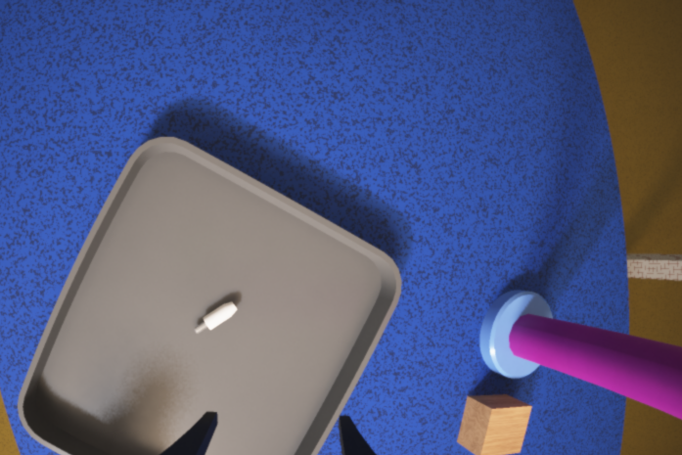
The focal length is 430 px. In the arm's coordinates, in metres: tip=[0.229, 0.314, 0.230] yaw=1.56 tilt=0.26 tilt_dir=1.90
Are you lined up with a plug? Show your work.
Plug: at (216, 317)
Where the gripper would land: (233, 319)
Offset right in the image ≈ -0.014 m
Offset up in the image ≈ 0.003 m
Image right, in the arm's axes = (cos(yaw), sin(yaw)) = (cos(1.56), sin(1.56)) = (0.011, 1.000)
Image up, in the arm's axes = (-sin(yaw), cos(yaw)) = (-1.000, 0.011)
Move = offset right × image right + offset up × image up = -0.014 × (0.011, 1.000) + 0.003 × (-1.000, 0.011) = (-0.003, -0.014) m
Goal = tip + move = (0.229, 0.314) + (-0.003, -0.014) = (0.226, 0.300) m
Length of the move = √((-0.003)² + (-0.014)²) = 0.014 m
Lined up (within 0.02 m)? 0.014 < 0.02, so yes
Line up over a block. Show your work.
Block: at (493, 425)
Where the gripper would land: (233, 319)
Offset right in the image ≈ 0.232 m
Offset up in the image ≈ -0.108 m
Image right, in the arm's axes = (cos(yaw), sin(yaw)) = (cos(1.56), sin(1.56)) = (0.011, 1.000)
Image up, in the arm's axes = (-sin(yaw), cos(yaw)) = (-1.000, 0.011)
Move = offset right × image right + offset up × image up = 0.232 × (0.011, 1.000) + (-0.108) × (-1.000, 0.011) = (0.111, 0.231) m
Goal = tip + move = (0.229, 0.314) + (0.111, 0.231) = (0.340, 0.545) m
Length of the move = √(0.111² + 0.231²) = 0.256 m
Lined up to begin with (within 0.02 m)? 0.256 ≥ 0.02, so no
